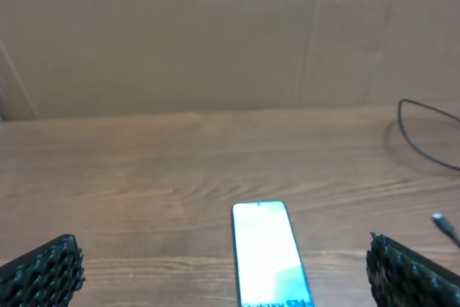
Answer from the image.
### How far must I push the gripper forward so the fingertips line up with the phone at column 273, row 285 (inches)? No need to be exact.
Along the tool axis, the phone at column 273, row 285 sits beyond the tool tip by 5 in.

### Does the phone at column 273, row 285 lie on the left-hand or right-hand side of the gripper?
Compared with the jaws, the phone at column 273, row 285 is off to the right.

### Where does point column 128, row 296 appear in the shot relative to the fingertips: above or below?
Point column 128, row 296 appears below the fingertips in the shot.

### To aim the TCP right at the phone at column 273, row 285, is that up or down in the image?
To face the phone at column 273, row 285 head-on, the arm should shift in its camera frame down.

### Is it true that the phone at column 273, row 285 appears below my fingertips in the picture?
Yes.

